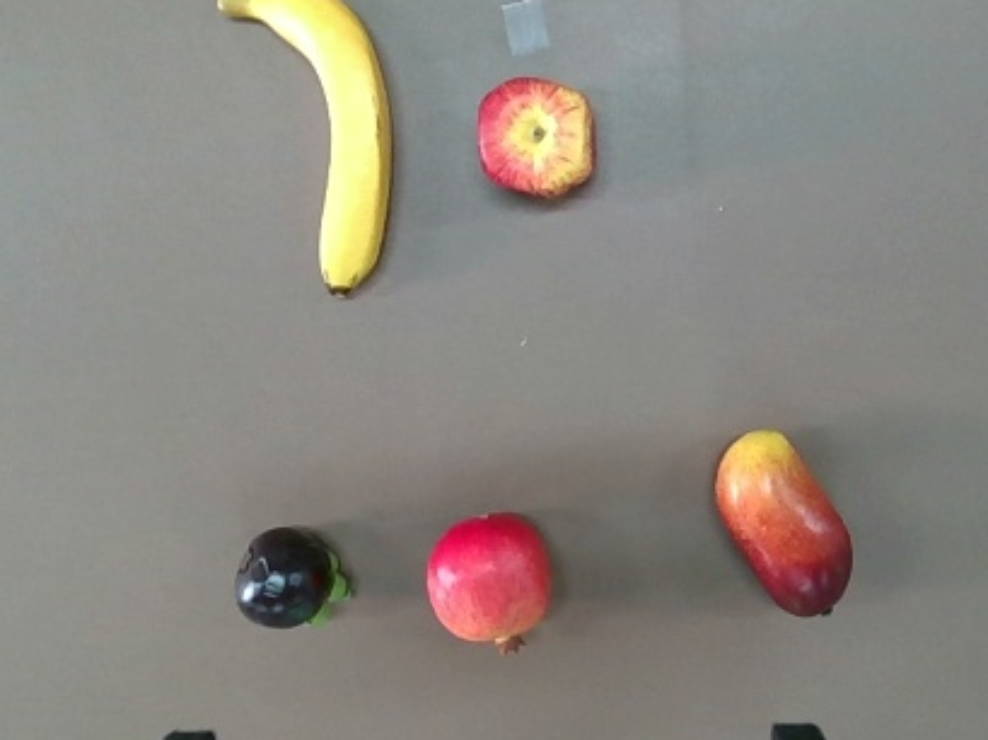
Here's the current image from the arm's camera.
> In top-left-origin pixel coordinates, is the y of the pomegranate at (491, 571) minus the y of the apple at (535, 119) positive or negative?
positive
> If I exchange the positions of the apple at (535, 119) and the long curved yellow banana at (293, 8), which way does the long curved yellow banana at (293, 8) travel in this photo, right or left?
right
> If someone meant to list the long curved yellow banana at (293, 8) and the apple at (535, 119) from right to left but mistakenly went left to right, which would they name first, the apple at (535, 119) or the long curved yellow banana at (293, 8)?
the long curved yellow banana
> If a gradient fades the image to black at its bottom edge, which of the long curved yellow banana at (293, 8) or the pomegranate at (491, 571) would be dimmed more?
the pomegranate
